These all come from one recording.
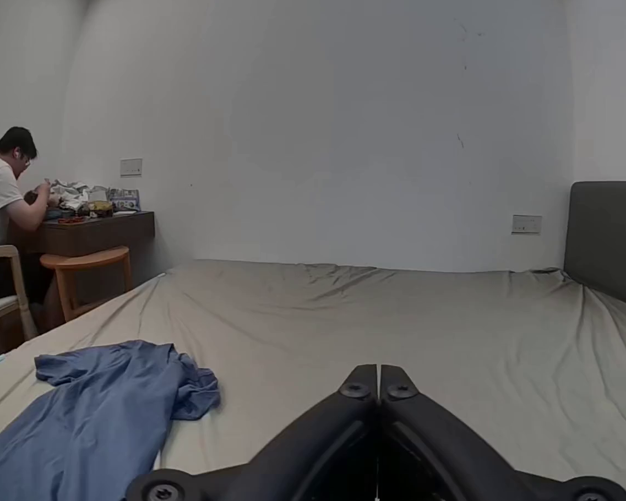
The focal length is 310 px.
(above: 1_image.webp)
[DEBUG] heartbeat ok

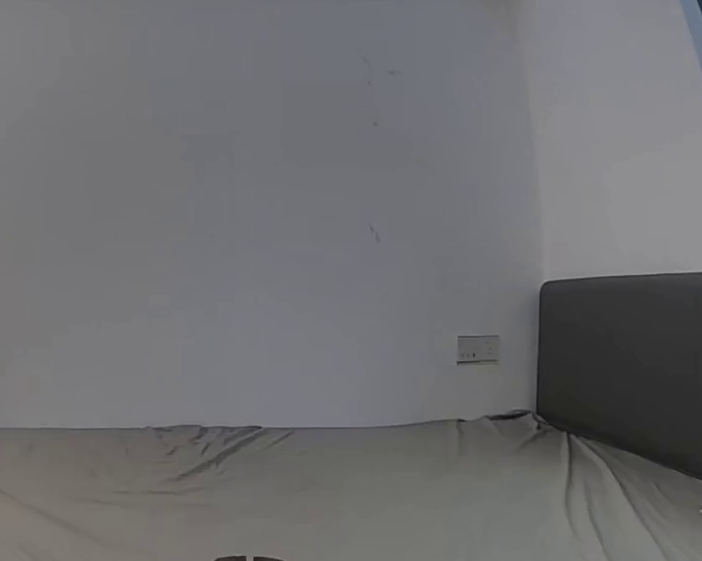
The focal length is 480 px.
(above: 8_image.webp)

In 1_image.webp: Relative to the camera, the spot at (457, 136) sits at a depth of 1.31 m.
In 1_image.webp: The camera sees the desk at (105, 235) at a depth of 1.28 m.
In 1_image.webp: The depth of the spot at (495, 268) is 1.39 m.
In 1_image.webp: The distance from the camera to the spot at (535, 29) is 1.09 m.
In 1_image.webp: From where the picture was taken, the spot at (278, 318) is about 0.94 m away.
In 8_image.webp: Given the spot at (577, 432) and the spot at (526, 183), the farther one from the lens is the spot at (526, 183).
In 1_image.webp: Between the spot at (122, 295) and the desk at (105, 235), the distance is 0.39 m.
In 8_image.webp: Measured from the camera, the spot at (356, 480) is 1.03 m away.
